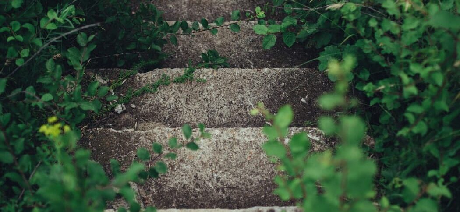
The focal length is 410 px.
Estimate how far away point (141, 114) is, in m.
1.37
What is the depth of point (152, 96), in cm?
139.5
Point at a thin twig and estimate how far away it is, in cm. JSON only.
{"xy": [51, 42], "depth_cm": 106.8}
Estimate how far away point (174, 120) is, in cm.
136.1
